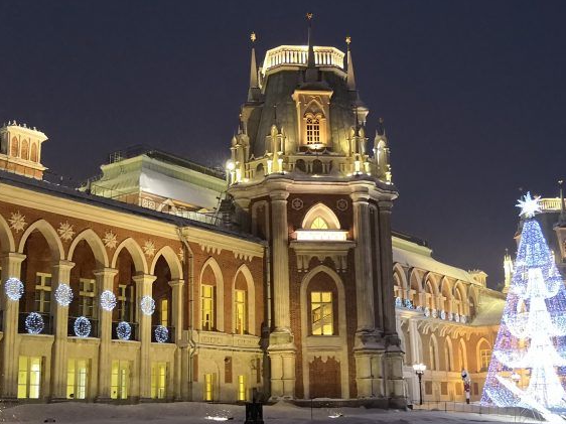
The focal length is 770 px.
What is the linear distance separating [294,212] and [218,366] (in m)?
8.69

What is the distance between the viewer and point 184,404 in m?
29.3

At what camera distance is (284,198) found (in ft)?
125

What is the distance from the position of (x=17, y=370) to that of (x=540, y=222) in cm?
5609

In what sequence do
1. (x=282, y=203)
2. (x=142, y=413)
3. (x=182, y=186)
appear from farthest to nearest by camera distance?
(x=182, y=186)
(x=282, y=203)
(x=142, y=413)

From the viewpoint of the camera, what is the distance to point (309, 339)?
36895mm

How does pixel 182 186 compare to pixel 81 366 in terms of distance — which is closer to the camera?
pixel 81 366

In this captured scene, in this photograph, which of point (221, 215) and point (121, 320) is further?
point (221, 215)

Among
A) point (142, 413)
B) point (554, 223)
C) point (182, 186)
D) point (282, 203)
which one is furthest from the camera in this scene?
point (554, 223)

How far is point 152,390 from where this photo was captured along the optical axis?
31603mm

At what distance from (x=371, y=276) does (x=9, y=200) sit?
58.1 ft

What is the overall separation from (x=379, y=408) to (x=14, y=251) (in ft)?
59.2

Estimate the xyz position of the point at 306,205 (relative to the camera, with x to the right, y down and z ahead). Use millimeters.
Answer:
(1184, -294, 38622)

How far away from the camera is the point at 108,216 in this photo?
30.9 m

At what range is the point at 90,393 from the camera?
2916 centimetres

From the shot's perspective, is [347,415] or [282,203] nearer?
[347,415]

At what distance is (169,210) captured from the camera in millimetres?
42560

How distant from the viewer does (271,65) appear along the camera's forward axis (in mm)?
42716

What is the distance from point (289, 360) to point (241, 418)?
939 cm

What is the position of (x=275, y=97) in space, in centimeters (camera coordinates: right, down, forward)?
(-40, -610, 4124)

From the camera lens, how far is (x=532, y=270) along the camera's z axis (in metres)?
41.3

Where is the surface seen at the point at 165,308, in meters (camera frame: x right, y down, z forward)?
(-5.23, 4.31, 34.18)

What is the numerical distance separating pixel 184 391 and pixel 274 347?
5441 millimetres
